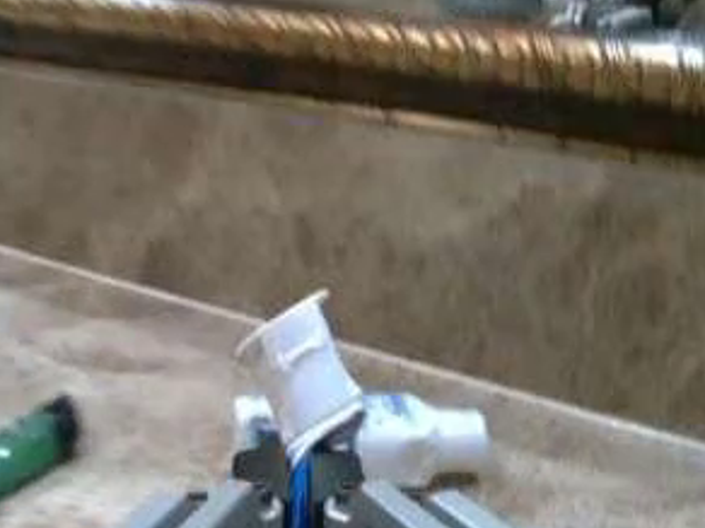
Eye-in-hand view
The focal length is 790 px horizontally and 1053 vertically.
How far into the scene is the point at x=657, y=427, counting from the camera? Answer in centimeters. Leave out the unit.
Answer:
50.8
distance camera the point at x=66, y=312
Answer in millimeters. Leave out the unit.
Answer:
585
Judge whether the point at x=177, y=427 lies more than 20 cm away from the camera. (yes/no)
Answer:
Yes
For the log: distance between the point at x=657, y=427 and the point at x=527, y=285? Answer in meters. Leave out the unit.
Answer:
0.099
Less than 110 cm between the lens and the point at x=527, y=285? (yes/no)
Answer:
Yes
